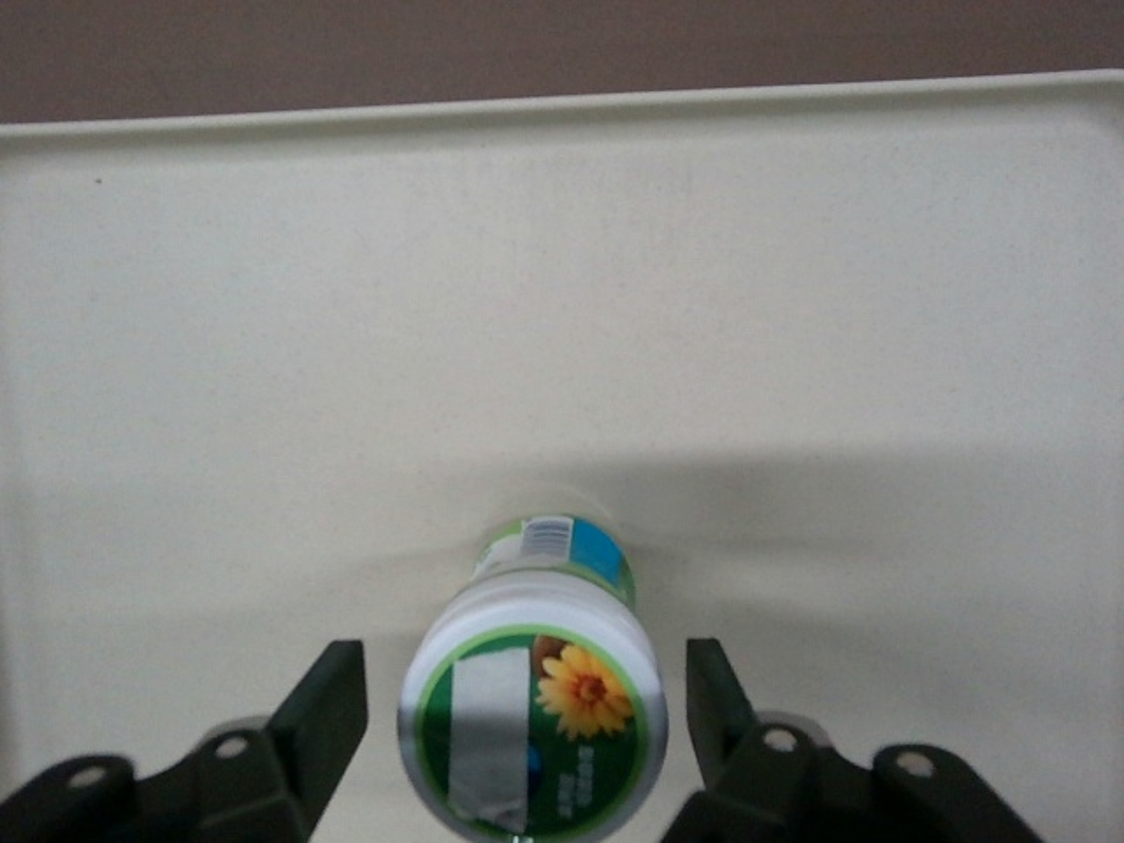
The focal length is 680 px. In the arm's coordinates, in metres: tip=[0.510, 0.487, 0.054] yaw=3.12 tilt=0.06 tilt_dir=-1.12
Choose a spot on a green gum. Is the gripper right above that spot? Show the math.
Green gum: pixel (531, 712)
Going straight down, the gripper lands at: (527, 654)
Error right in the picture ≈ 0.003 m
Error up in the picture ≈ -0.003 m
Picture right, in the arm's axes = (cos(yaw), sin(yaw)) = (cos(3.12), sin(3.12)) = (-1.000, 0.022)
Picture up, in the arm's axes = (-sin(yaw), cos(yaw)) = (-0.022, -1.000)
Move = error right × picture right + error up × picture up = 0.003 × (-1.000, 0.022) + (-0.003) × (-0.022, -1.000) = (-0.003, 0.003) m
New position = tip + move = (0.510, 0.487) + (-0.003, 0.003) = (0.507, 0.490) m
Length of the move = √((-0.003)² + 0.003²) = 0.004 m
Lined up (within 0.02 m)? 0.004 < 0.02, so yes
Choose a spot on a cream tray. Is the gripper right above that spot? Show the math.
Cream tray: pixel (527, 317)
Going straight down, the gripper lands at: (527, 654)
Error right in the picture ≈ -0.004 m
Error up in the picture ≈ 0.082 m
Picture right, in the arm's axes = (cos(yaw), sin(yaw)) = (cos(3.12), sin(3.12)) = (-1.000, 0.022)
Picture up, in the arm's axes = (-sin(yaw), cos(yaw)) = (-0.022, -1.000)
Move = error right × picture right + error up × picture up = -0.004 × (-1.000, 0.022) + 0.082 × (-0.022, -1.000) = (0.002, -0.082) m
New position = tip + move = (0.510, 0.487) + (0.002, -0.082) = (0.512, 0.405) m
Length of the move = √(0.002² + (-0.082)²) = 0.082 m
Lined up (within 0.02 m)? 0.082 ≥ 0.02, so no
